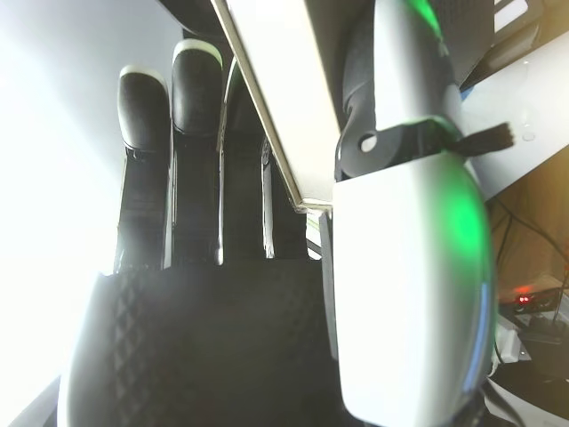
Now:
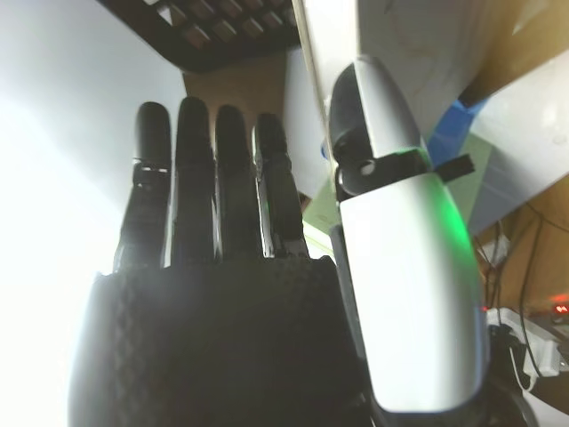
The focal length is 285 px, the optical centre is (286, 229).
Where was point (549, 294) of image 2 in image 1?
[514, 286]
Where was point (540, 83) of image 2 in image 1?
[514, 83]
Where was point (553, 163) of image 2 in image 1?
[522, 159]
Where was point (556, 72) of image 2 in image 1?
[528, 74]
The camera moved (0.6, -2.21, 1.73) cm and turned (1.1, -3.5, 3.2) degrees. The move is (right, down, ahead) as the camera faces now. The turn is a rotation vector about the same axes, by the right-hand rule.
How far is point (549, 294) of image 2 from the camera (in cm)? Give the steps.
Match in image 1: (514, 286)
Lens distortion: too large to triangulate
Depth by eye: about 47.1 cm
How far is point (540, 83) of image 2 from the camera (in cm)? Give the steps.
Match in image 1: (514, 83)
Lens distortion: too large to triangulate
Depth by eye: about 24.5 cm
